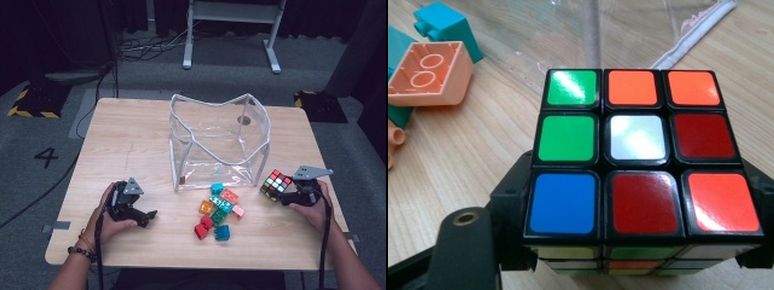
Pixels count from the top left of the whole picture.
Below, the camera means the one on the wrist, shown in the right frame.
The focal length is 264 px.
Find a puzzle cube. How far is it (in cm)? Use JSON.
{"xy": [643, 151], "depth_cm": 7.2}
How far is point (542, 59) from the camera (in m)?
0.193
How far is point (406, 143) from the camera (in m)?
0.150
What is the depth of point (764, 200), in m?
0.069
